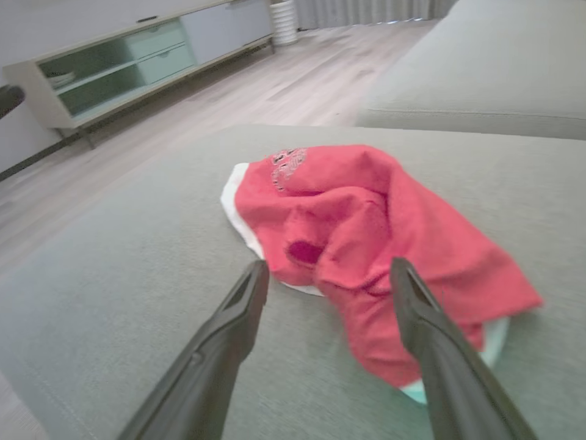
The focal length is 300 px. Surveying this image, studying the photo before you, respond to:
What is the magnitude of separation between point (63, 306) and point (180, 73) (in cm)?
235.4

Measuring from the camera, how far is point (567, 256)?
0.622 feet

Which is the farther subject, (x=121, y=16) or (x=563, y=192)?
(x=121, y=16)

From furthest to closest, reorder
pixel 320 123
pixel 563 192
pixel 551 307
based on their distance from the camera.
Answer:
pixel 320 123
pixel 563 192
pixel 551 307

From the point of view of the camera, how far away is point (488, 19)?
893 mm

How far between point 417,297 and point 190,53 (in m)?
2.683

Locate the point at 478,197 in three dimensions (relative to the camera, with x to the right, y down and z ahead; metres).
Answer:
(0.168, -0.021, 0.259)

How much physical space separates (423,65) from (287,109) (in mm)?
1150

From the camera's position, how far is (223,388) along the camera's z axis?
69 millimetres

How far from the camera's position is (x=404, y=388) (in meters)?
0.145

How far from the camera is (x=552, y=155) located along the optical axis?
0.291 m

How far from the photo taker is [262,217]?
0.287 metres

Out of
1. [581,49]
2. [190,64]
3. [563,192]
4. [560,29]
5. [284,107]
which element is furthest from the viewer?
[190,64]

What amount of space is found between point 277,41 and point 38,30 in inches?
79.45

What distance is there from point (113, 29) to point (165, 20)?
40.0 centimetres

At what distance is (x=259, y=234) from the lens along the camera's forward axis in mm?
284

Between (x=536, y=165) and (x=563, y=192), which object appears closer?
(x=563, y=192)

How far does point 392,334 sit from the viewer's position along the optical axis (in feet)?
0.464

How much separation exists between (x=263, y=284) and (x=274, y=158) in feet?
0.811

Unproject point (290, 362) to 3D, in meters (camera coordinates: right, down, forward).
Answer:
(-0.002, 0.096, 0.197)

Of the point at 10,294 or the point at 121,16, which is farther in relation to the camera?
the point at 121,16

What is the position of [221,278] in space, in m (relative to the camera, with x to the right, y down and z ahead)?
(-0.064, 0.053, 0.273)

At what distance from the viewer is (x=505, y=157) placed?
0.305 metres
